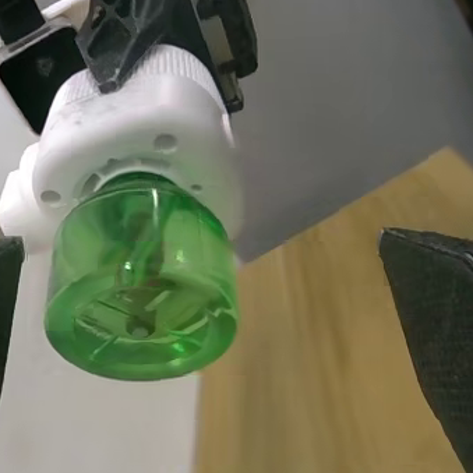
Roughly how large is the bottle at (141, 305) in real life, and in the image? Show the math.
Actual size ~ 4.8 cm
Edges: (141, 176), (141, 380)
Apparent size = 380 - 176 = 204 px
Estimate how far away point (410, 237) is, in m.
0.098
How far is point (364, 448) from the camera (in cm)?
35.4
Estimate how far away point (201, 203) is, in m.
0.143
